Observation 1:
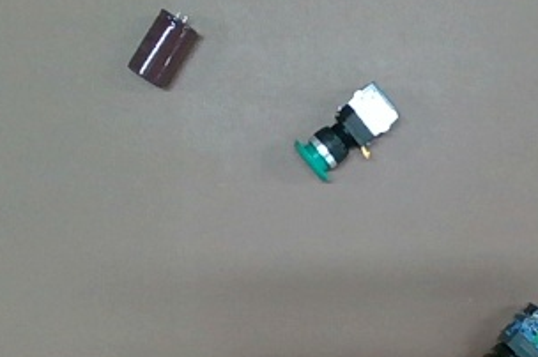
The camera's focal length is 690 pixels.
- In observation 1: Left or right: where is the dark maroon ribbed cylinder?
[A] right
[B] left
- B
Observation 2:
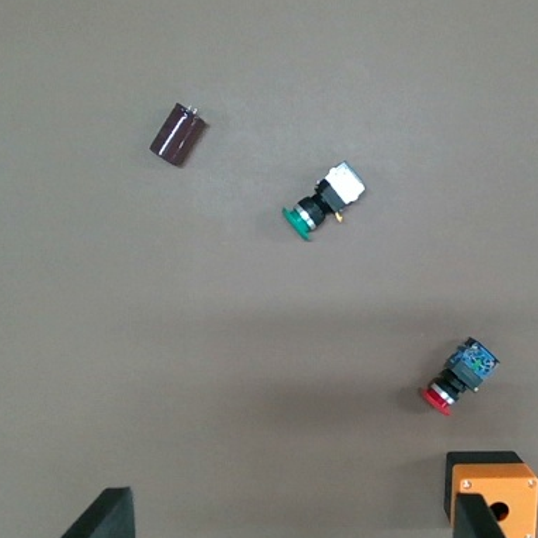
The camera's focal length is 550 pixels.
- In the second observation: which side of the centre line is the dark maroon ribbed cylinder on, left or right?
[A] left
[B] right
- A
